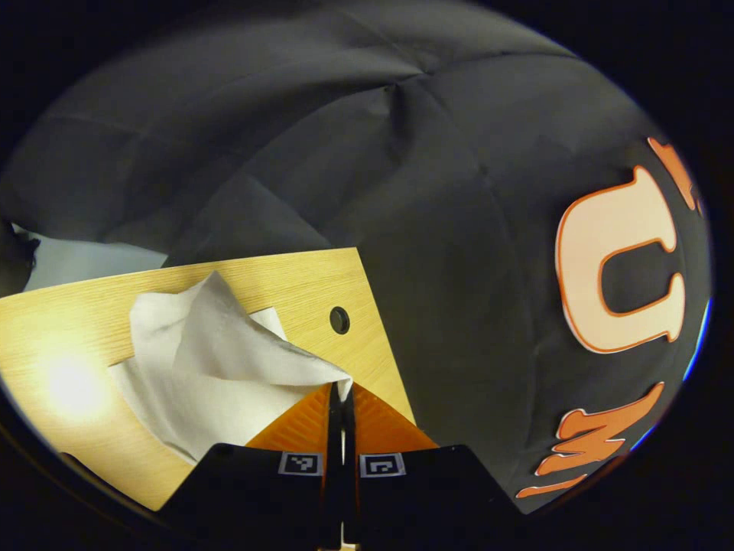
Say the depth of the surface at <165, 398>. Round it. 16 cm
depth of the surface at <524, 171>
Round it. 32 cm
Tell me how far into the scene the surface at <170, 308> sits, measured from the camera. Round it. 21 cm
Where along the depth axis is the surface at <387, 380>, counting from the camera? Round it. 51 cm
